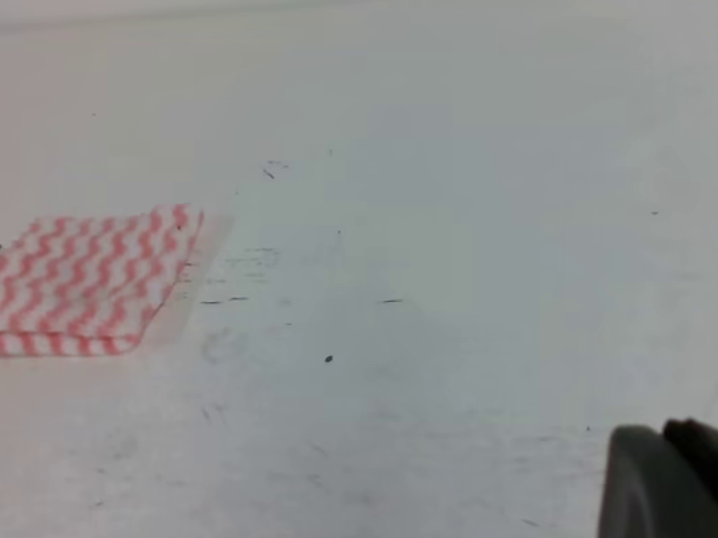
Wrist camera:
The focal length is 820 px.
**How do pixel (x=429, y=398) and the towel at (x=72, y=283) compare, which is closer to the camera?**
It's pixel (x=429, y=398).

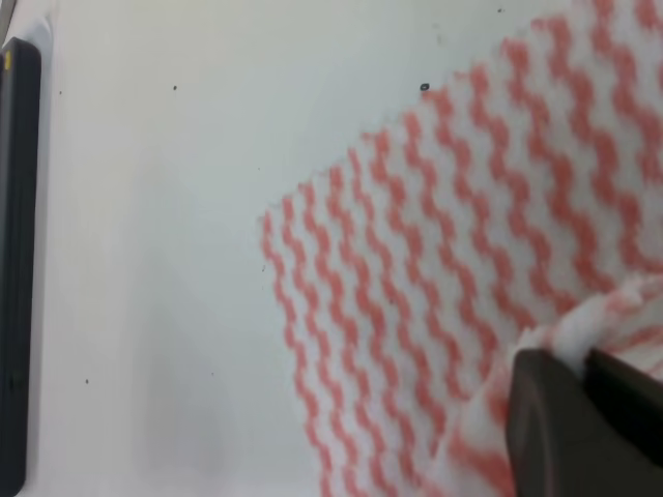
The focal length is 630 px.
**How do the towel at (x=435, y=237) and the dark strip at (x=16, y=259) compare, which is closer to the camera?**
It's the towel.

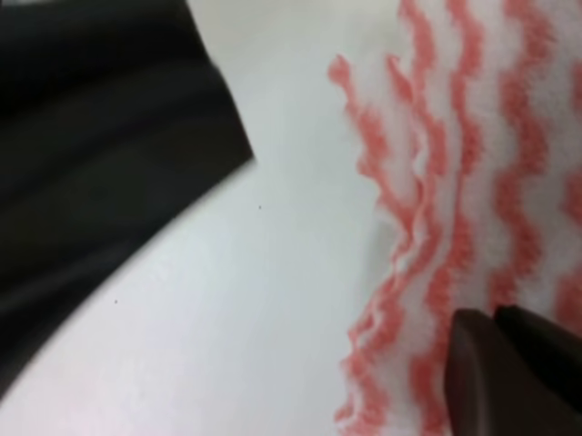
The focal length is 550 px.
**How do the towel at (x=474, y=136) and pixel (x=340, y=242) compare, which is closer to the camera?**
It's the towel at (x=474, y=136).

